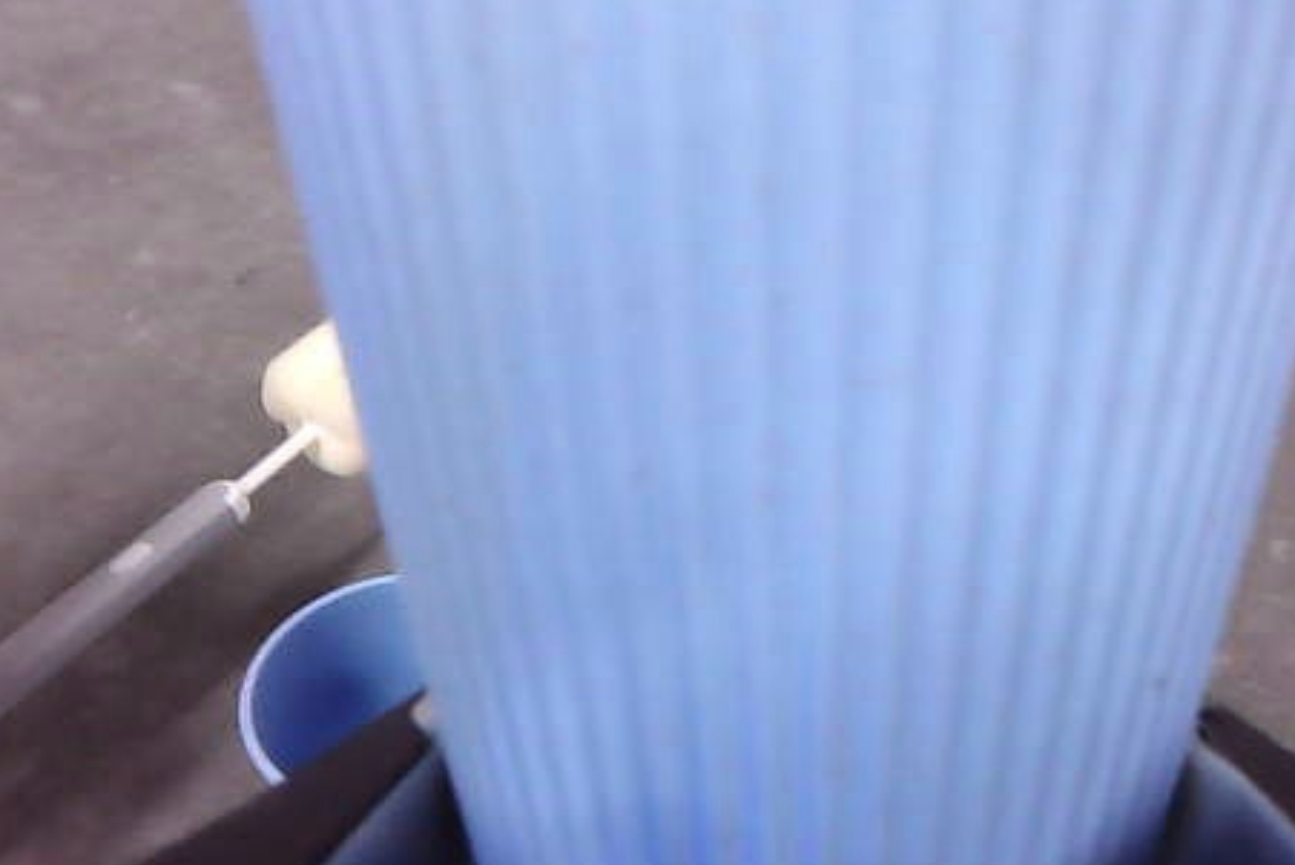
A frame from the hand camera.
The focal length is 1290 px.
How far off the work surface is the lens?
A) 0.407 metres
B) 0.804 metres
A)
